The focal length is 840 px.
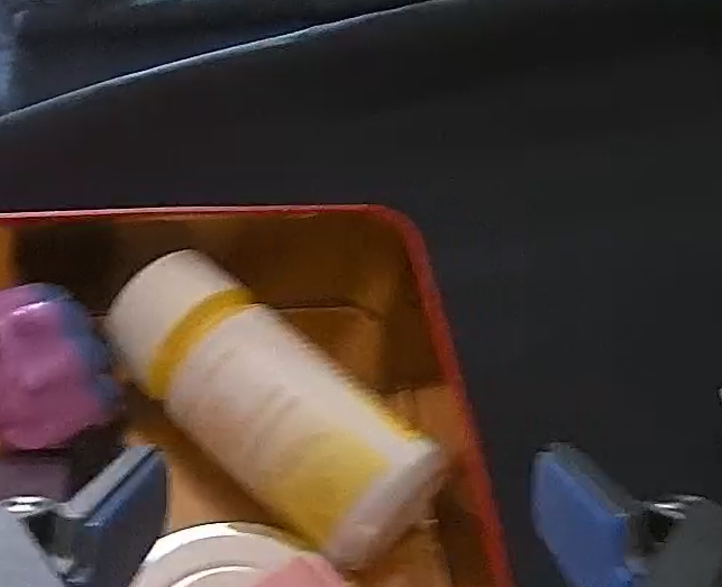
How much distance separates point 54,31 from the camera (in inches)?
15.62

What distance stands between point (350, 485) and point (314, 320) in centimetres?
9.2

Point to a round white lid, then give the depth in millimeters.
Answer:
(184, 579), 214 millimeters

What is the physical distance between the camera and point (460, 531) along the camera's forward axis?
8.79 inches

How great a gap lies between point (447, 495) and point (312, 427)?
43 mm

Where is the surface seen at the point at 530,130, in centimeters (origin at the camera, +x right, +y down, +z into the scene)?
(8.1, -7.8, 39.3)

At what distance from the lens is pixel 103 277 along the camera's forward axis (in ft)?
0.89

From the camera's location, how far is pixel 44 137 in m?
0.33

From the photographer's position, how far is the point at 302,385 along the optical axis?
235 millimetres

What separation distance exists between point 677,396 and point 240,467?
0.587 ft

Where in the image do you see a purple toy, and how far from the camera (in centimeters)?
(33,366), 22.5 centimeters

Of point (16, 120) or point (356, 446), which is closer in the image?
point (356, 446)

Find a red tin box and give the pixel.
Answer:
[454,344]

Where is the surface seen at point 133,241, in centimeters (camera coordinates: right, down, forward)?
(-7.3, -1.6, 26.3)

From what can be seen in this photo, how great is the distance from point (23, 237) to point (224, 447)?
9.3 cm

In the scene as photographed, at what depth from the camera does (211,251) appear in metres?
0.27

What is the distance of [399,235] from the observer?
0.27m

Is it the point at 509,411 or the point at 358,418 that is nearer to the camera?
the point at 358,418

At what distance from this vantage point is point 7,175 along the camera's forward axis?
321mm

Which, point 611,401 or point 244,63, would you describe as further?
point 244,63
